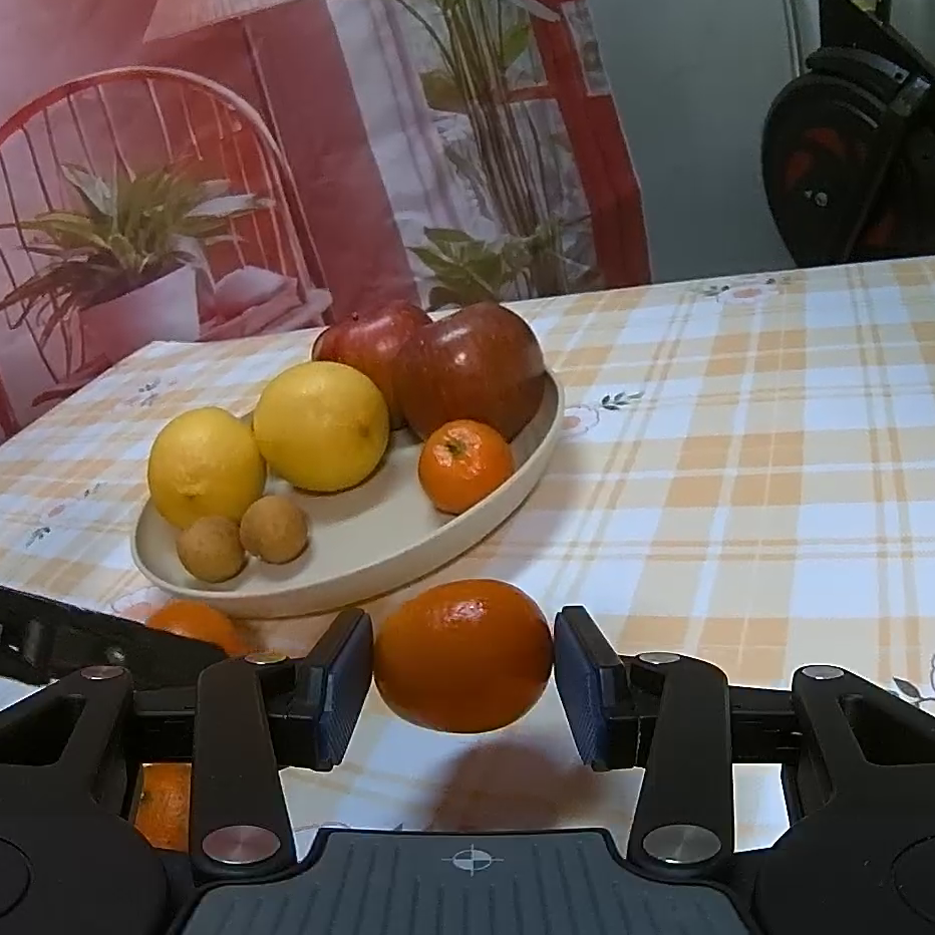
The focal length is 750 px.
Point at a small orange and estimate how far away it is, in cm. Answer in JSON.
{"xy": [466, 456], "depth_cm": 27.4}
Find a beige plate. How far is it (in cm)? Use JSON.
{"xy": [372, 529], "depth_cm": 29.9}
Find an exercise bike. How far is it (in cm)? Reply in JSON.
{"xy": [879, 163], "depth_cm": 103.2}
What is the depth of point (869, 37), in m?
0.957
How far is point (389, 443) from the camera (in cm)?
35.8
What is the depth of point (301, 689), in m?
0.100
